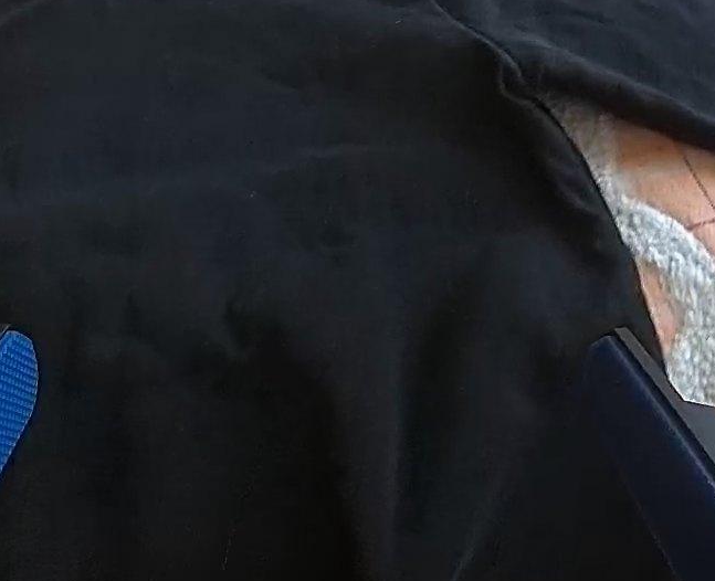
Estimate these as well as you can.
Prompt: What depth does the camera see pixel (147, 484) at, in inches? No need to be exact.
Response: Around 8 inches

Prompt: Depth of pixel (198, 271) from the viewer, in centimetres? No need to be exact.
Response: Around 24 centimetres

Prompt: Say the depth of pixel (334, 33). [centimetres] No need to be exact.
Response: Around 31 centimetres

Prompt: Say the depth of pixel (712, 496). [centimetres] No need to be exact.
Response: Around 8 centimetres

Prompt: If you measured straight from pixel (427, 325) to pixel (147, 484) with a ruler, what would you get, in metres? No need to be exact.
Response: Around 0.10 metres

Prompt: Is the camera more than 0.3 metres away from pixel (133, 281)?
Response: No

